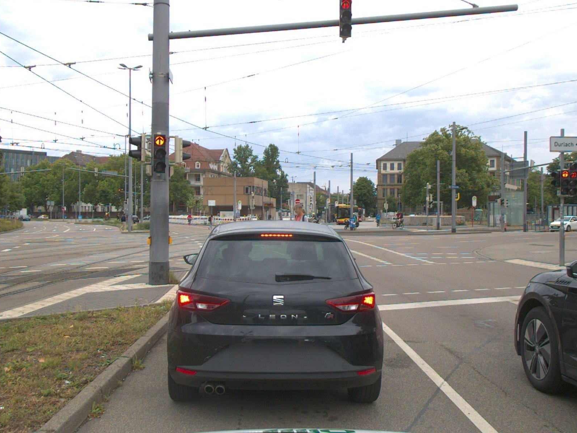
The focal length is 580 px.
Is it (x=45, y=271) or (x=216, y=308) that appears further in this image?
(x=45, y=271)

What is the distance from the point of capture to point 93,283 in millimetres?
13451

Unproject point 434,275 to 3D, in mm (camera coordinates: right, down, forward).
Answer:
(4062, 1574, 16327)

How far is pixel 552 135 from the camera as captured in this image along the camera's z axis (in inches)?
795

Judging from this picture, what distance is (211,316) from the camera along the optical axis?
13.9ft

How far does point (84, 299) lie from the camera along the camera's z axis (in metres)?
10.6

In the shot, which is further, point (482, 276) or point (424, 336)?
point (482, 276)

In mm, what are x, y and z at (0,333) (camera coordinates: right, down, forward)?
(-3442, 1335, 6899)

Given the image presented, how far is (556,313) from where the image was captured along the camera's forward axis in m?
5.12

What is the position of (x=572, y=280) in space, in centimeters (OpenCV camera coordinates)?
(233, 50, 482)

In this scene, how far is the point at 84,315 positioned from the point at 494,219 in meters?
71.7

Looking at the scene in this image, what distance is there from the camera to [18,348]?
6.15 m

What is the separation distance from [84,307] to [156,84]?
553 cm

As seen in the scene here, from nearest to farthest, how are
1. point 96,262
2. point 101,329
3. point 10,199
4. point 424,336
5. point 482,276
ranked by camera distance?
1. point 101,329
2. point 424,336
3. point 482,276
4. point 96,262
5. point 10,199

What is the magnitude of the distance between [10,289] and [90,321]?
18.5 feet

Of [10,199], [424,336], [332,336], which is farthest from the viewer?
[10,199]

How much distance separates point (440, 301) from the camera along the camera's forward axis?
1094 centimetres

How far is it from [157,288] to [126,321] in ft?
14.8

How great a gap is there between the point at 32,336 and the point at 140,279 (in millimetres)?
7463

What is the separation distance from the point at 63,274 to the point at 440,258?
555 inches

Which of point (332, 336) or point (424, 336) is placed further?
point (424, 336)

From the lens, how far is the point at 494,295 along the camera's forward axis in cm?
1210

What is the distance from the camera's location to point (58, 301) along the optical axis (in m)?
10.4
